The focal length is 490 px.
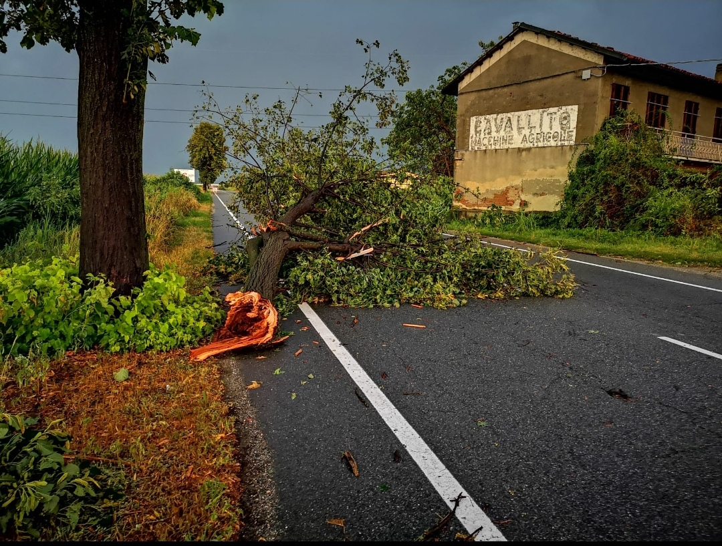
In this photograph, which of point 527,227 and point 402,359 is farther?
point 527,227

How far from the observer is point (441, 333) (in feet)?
17.5

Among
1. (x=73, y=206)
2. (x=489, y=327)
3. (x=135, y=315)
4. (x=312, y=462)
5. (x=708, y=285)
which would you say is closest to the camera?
(x=312, y=462)

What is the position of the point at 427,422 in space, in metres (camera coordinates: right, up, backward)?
(0.45, -1.01, -3.30)

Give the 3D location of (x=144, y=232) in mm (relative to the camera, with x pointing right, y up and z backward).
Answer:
(-2204, 416, -5008)

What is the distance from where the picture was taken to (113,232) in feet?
15.3

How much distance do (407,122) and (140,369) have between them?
94.7 feet

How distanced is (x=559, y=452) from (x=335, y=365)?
204 centimetres

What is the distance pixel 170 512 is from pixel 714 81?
26.4 m

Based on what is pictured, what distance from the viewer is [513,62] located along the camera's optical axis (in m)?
20.7

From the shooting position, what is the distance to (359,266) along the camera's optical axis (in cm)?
711

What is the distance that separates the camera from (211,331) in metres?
5.02

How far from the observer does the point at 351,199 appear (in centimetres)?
776

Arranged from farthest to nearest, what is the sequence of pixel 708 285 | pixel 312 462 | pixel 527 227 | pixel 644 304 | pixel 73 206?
pixel 527 227 → pixel 73 206 → pixel 708 285 → pixel 644 304 → pixel 312 462

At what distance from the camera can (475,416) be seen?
3.38 meters

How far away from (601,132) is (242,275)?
15220 mm

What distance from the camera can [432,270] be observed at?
7.11 m

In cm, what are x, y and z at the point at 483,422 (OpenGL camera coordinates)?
(82, -100, -329)

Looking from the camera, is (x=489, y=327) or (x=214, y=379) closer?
(x=214, y=379)

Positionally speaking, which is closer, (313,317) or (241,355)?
(241,355)

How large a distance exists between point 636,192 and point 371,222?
11.7 meters

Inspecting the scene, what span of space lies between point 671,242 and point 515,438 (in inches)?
497

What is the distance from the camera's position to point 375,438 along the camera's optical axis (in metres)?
3.09
